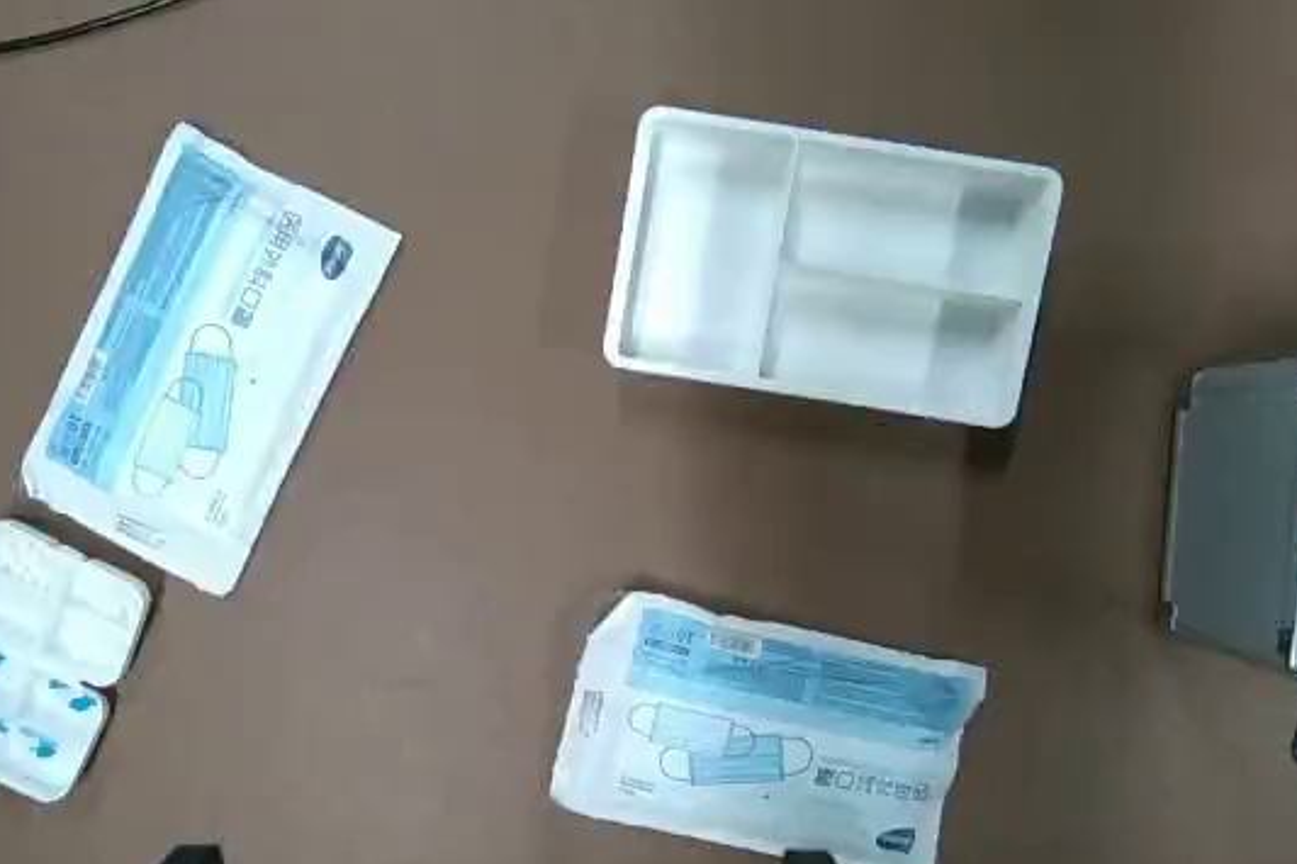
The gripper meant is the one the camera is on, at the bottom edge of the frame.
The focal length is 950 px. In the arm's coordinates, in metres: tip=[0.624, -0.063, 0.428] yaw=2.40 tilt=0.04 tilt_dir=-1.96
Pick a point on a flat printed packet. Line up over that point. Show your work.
Flat printed packet: pixel (767, 738)
Where the gripper would land: (568, 580)
Gap right in the image ≈ 0.120 m
Gap up in the image ≈ -0.096 m
Image right, in the arm's axes = (cos(yaw), sin(yaw)) = (cos(2.40), sin(2.40)) = (-0.737, 0.675)
Image up, in the arm's axes = (-sin(yaw), cos(yaw)) = (-0.675, -0.737)
Move = gap right × image right + gap up × image up = 0.120 × (-0.737, 0.675) + (-0.096) × (-0.675, -0.737) = (-0.024, 0.152) m
Target = tip + move = (0.624, -0.063) + (-0.024, 0.152) = (0.600, 0.089) m
Distance to move = √((-0.024)² + 0.152²) = 0.154 m
Already lined up (within 0.02 m)? 0.154 ≥ 0.02, so no
